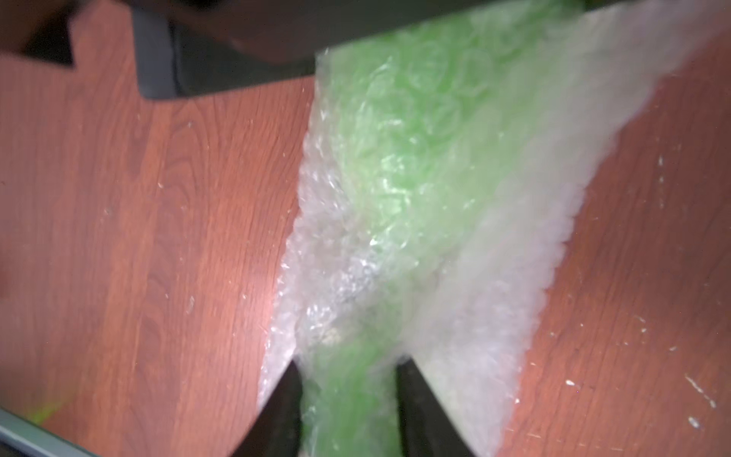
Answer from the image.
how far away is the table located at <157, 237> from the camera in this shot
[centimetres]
17.3

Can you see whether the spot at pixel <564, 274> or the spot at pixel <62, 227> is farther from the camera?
spot at pixel <62, 227>

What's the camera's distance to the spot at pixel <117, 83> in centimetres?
17.1

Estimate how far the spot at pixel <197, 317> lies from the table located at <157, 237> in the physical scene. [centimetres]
5.7

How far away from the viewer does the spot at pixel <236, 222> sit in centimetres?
16.3

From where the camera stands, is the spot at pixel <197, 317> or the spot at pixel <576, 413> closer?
spot at pixel <576, 413>

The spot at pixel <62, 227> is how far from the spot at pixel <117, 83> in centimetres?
10.4

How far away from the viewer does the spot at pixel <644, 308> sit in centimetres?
12.8

